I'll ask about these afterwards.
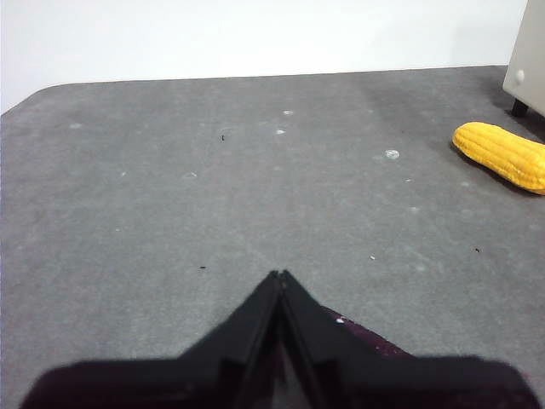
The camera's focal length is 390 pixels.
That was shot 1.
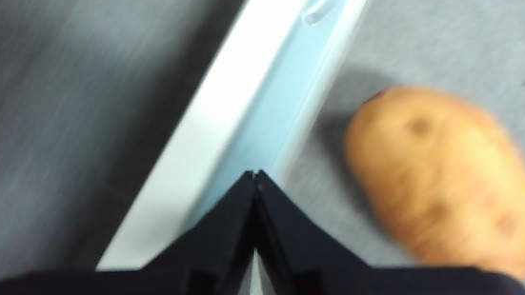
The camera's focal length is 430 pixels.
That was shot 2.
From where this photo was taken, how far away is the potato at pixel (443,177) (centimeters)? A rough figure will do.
17 centimetres
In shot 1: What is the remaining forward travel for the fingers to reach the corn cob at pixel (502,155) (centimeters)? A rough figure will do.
27 centimetres
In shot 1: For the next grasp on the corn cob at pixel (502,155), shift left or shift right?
right
